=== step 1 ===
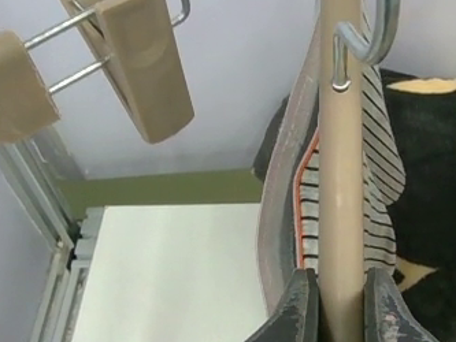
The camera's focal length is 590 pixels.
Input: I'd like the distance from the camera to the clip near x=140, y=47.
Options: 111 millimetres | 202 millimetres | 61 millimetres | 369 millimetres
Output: 202 millimetres
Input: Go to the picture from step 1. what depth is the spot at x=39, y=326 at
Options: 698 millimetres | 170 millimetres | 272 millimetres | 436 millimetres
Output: 698 millimetres
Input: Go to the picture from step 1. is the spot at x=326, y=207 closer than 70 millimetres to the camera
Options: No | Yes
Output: No
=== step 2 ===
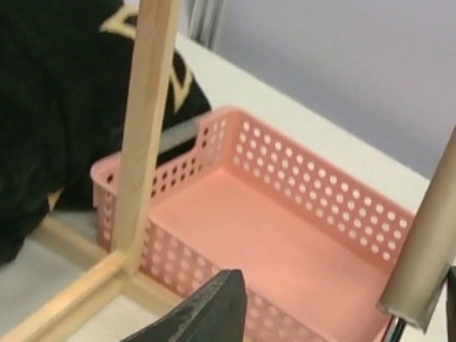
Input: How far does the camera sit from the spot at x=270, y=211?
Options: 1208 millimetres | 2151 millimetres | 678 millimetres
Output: 678 millimetres
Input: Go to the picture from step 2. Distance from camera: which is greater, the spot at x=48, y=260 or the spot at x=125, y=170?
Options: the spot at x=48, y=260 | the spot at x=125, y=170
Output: the spot at x=48, y=260
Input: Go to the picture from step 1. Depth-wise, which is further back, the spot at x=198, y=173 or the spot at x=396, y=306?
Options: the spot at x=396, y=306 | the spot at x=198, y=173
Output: the spot at x=198, y=173
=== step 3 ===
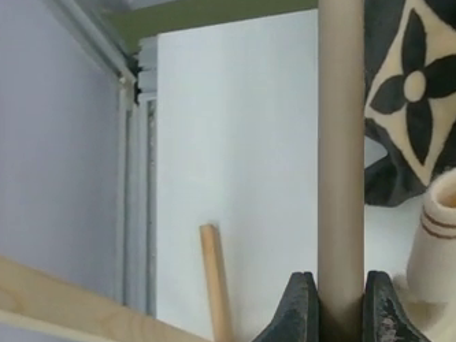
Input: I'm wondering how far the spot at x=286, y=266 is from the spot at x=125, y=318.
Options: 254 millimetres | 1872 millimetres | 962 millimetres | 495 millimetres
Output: 254 millimetres
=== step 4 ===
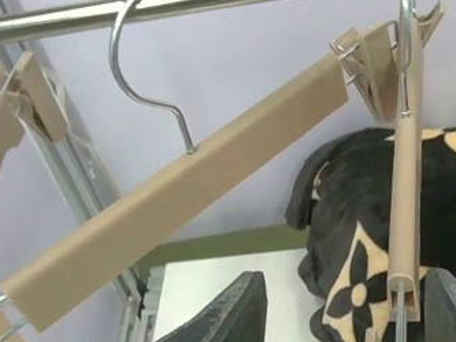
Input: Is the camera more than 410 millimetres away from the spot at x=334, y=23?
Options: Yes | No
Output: Yes
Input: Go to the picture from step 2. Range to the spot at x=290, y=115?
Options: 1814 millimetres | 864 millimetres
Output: 864 millimetres
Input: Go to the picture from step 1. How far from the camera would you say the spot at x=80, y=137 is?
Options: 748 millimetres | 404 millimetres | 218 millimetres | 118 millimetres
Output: 748 millimetres
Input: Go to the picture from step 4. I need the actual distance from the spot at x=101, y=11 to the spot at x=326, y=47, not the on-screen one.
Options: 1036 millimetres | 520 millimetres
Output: 520 millimetres
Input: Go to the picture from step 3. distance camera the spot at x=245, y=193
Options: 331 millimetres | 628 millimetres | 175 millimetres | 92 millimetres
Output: 628 millimetres
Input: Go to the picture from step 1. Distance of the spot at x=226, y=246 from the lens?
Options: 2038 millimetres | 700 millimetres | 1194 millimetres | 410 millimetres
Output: 700 millimetres
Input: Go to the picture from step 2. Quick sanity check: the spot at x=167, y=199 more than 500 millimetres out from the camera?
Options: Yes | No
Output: Yes
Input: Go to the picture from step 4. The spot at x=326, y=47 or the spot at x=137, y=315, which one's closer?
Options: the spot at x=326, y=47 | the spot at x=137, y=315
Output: the spot at x=326, y=47
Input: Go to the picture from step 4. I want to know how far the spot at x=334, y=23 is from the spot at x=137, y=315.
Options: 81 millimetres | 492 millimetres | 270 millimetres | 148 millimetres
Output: 492 millimetres
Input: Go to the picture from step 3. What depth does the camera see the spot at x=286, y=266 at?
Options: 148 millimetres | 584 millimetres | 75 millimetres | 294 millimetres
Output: 584 millimetres
